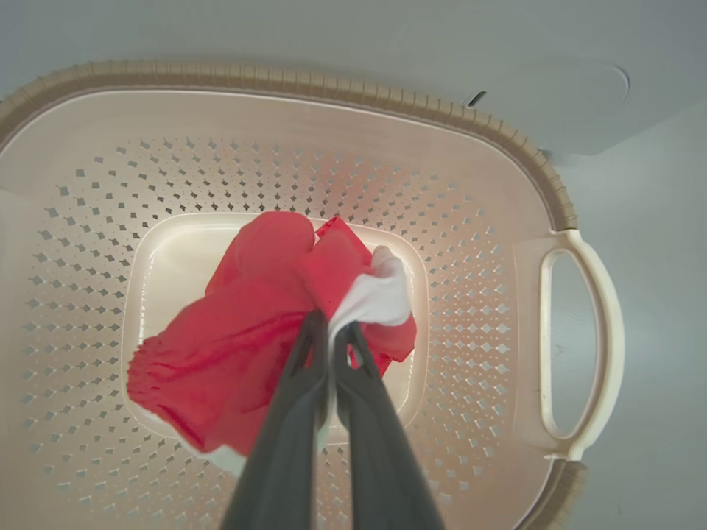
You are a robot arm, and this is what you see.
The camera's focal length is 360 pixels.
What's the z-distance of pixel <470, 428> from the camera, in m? Roughly 0.222 m
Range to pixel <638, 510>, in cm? Roughly 33.4 cm
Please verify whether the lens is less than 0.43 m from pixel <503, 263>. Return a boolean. True
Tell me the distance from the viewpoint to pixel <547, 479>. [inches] Roughly 6.7 in
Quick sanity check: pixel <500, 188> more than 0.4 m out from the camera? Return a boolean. False
